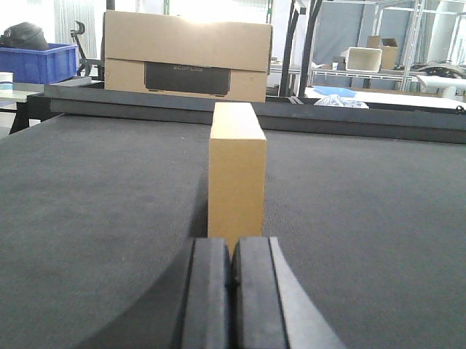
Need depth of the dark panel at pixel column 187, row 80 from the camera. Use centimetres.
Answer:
102.5 cm or so.
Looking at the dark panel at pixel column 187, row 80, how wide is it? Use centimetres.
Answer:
Approximately 7.2 cm.
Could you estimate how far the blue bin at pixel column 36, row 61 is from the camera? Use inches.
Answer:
The depth is 63.4 in.
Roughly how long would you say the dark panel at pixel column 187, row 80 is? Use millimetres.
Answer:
I'd say 239 mm.
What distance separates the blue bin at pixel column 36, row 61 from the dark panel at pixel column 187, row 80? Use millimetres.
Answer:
Estimated: 956 mm.
